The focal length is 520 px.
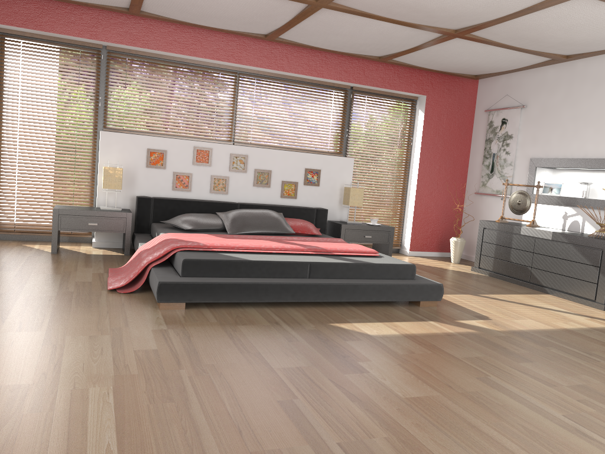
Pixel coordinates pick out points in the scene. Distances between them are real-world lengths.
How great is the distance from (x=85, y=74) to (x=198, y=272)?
3113mm

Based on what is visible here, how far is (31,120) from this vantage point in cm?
535

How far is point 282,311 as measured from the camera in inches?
141

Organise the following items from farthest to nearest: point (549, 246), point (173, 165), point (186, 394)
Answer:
point (173, 165), point (549, 246), point (186, 394)

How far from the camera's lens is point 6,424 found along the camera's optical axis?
178 cm

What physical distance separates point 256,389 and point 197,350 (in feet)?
1.76

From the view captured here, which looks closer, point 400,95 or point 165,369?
point 165,369

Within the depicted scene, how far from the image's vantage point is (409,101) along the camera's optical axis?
6.90m

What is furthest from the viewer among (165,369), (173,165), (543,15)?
(173,165)

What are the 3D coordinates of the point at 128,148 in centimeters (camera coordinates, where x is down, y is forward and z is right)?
(-82, 544, -181)

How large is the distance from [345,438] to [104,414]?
88 cm

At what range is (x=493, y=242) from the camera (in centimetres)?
586

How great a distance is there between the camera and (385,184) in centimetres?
694

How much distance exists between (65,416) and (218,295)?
5.30 feet

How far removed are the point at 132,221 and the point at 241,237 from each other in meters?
1.56

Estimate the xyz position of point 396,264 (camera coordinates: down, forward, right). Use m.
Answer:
(0.29, 4.11, 0.74)

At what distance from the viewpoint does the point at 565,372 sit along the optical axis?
9.31 feet

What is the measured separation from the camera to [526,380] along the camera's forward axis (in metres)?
2.67

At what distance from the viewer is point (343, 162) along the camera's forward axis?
6.36 m

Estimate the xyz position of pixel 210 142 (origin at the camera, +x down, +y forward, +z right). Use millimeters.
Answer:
(-971, 6003, -1053)

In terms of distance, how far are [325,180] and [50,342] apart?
416 centimetres

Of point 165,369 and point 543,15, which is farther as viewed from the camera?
point 543,15
